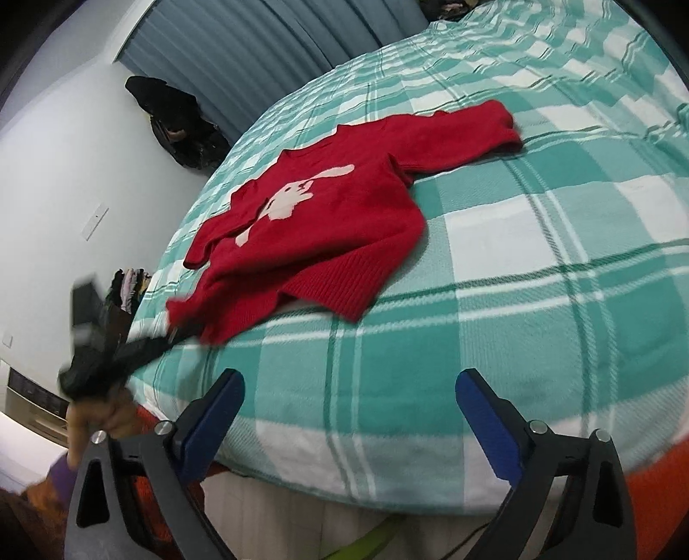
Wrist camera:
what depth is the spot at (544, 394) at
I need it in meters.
Roughly 0.111 meters from the viewpoint.
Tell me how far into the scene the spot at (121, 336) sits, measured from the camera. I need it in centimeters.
Depth: 107.0 centimeters.
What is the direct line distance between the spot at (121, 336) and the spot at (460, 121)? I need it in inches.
About 66.1 inches apart.
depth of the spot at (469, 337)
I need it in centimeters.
Roughly 14.8 centimeters.
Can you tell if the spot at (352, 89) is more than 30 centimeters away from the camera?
Yes
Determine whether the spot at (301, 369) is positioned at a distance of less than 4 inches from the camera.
No
